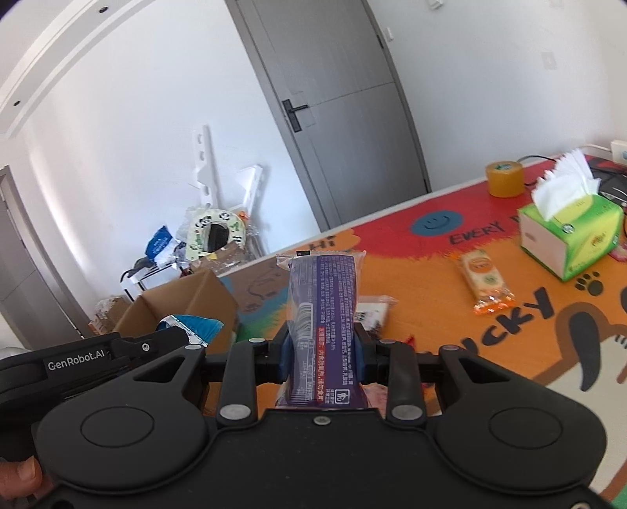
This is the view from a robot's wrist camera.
Estimate depth: the long purple-wrapped bar seen at (323, 309).
A: 5.3 inches B: 7.7 inches
Answer:
A: 5.3 inches
Nearer to camera: pixel (452, 80), or the desk seen at (431, 325)?
A: the desk seen at (431, 325) B: pixel (452, 80)
Answer:
A: the desk seen at (431, 325)
i need the depth for the orange cracker pack seen at (486, 284)
A: 19.5 inches B: 11.0 inches
Answer:
B: 11.0 inches
hey which is further back, pixel (352, 55) or the green tissue box seen at (572, 239)
A: the green tissue box seen at (572, 239) B: pixel (352, 55)
Answer:
B: pixel (352, 55)
Would you say pixel (190, 379) sits under 5 inches away from the camera?
A: No B: Yes
Answer:
B: Yes
Distance of the desk seen at (431, 325) relative to the orange cracker pack seen at (486, 284)?
A: 5.2 inches B: 3.0 inches
Answer:
B: 3.0 inches
Pixel (174, 262) closer than 50 inches to the lens?
A: No B: Yes
Answer:
A: No
Along the camera's viewing axis, how much farther is pixel (75, 237) than pixel (533, 169)?
A: 55.1 inches B: 239.3 inches C: 114.9 inches
Answer:
A: 55.1 inches
